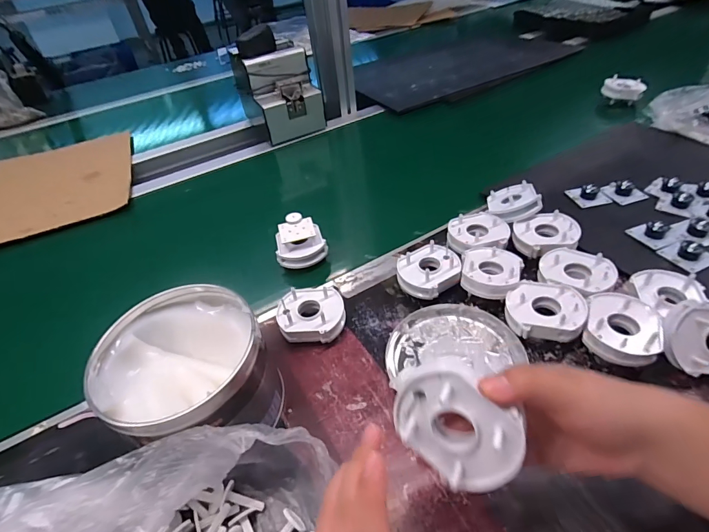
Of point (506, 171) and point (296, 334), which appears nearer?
point (296, 334)

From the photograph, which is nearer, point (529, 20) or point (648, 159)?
point (648, 159)

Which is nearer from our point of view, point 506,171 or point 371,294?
point 371,294

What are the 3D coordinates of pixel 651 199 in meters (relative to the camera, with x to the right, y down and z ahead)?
(0.402, -0.089, 0.523)

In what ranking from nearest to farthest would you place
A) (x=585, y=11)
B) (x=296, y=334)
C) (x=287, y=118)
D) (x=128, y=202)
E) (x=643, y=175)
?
(x=296, y=334), (x=643, y=175), (x=128, y=202), (x=287, y=118), (x=585, y=11)

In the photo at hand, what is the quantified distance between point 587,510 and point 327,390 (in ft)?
0.729

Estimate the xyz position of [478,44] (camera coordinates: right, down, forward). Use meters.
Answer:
(0.364, -0.651, 1.139)

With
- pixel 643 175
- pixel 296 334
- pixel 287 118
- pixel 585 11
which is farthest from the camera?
pixel 585 11

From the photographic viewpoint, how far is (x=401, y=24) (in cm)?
142.7

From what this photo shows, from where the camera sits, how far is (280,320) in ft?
1.312

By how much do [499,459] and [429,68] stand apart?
1024mm

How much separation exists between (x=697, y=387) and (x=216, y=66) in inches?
58.44

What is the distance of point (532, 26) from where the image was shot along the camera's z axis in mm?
1223

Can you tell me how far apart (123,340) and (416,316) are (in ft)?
0.897

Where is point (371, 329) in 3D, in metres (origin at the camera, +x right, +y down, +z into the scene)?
(0.018, 0.069, 0.417)

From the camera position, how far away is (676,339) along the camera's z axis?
0.338 m

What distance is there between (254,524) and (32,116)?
1.245 m

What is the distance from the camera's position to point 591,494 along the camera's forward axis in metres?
0.287

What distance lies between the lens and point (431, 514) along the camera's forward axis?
288 millimetres

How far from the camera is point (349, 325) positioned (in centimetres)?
42.4

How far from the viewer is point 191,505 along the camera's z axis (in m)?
0.298

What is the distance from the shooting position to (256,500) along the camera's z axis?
305 millimetres

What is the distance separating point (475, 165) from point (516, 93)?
0.618 feet
